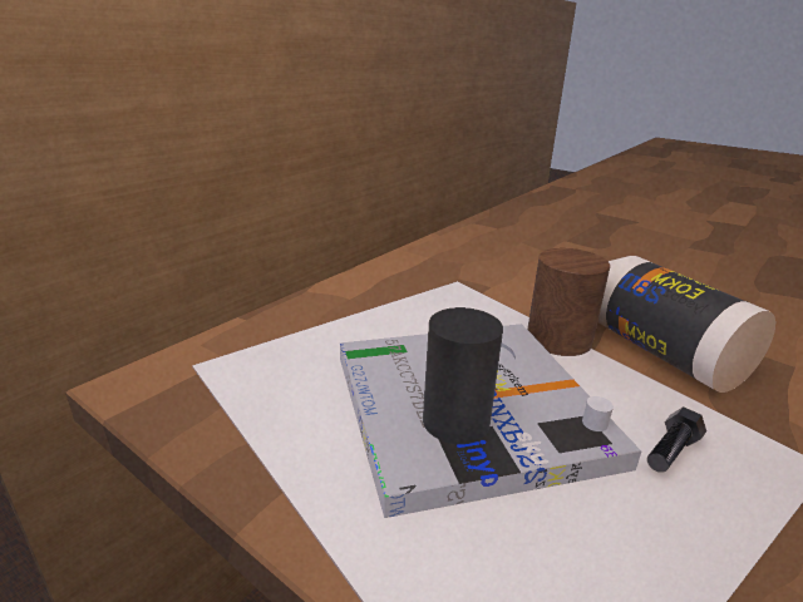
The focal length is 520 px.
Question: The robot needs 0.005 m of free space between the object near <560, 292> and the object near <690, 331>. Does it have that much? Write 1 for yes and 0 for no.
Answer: 1

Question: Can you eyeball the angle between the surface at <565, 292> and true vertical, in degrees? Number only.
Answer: 0

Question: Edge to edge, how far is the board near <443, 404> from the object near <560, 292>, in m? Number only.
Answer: 0.006

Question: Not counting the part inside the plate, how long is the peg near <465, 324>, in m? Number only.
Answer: 0.066

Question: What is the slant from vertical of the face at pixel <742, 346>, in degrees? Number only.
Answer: 0

